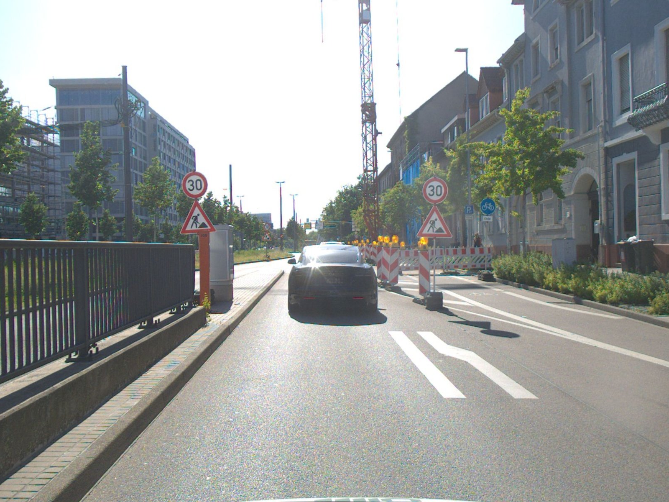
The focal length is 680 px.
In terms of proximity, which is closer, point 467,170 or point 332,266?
point 332,266

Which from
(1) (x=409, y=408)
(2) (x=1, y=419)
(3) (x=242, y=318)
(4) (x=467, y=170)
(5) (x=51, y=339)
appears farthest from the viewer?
(4) (x=467, y=170)

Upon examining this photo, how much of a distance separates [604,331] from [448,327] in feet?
8.93

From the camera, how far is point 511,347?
10.1 metres

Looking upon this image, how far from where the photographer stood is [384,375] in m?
7.93

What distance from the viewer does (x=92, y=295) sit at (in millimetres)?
6180

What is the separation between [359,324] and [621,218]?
54.7 ft

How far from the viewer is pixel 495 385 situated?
763cm

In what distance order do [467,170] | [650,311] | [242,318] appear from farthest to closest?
1. [467,170]
2. [650,311]
3. [242,318]

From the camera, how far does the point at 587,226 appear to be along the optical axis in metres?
29.7

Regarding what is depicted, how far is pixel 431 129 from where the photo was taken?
77.2 metres

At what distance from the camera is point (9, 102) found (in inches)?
740

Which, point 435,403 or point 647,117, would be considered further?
point 647,117

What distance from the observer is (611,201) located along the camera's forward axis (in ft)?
85.1

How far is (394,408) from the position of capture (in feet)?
21.4

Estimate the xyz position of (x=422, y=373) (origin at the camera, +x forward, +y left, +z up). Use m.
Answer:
(8.09, -1.05, -1.39)

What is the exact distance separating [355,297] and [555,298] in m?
7.17

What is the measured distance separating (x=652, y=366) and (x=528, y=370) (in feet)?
5.96

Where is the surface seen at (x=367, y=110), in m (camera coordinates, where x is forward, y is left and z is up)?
(62.57, -3.04, 12.39)

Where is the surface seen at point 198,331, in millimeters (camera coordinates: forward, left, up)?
(10430, 2095, -1181)

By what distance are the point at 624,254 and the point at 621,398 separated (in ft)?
59.1

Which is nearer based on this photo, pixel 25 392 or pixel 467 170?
pixel 25 392

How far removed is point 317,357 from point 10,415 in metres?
5.49
